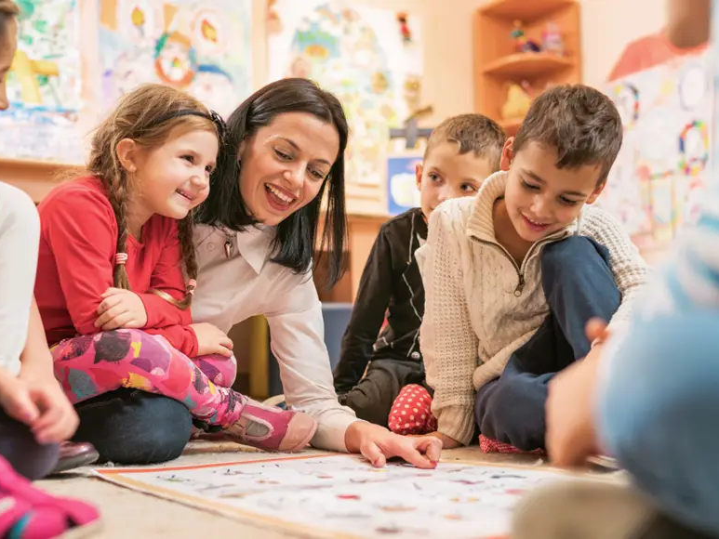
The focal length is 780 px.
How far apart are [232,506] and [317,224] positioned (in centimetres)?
74

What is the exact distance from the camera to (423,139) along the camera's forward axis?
2.91m

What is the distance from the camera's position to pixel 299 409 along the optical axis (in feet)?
4.09

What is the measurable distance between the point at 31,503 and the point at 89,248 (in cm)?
54

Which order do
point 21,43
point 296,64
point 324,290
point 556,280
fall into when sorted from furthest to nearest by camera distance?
point 296,64, point 21,43, point 324,290, point 556,280

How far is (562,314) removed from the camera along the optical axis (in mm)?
1097

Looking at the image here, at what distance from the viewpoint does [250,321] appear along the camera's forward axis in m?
2.46

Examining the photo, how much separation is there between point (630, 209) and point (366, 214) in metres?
0.93

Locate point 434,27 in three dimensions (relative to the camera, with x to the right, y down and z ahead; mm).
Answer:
(310, -1000, 3240)

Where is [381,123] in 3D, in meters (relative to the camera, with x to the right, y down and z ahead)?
(0.09, -0.57, 3.05)

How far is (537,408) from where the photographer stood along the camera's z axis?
3.36 feet

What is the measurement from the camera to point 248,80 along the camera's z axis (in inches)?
108

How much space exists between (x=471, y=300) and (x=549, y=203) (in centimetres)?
20

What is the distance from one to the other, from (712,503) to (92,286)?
0.81m

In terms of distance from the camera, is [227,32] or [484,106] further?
[484,106]

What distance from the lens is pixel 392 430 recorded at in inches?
54.9

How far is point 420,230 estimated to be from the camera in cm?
173

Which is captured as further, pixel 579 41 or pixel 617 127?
pixel 579 41

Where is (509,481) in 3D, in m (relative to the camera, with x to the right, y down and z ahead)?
(0.15, 0.22, 0.81)

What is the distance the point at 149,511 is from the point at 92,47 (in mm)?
2104

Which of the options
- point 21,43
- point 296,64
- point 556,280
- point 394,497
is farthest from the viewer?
point 296,64

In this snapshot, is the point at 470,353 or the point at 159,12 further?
the point at 159,12

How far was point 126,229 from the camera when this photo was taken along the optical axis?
109 centimetres
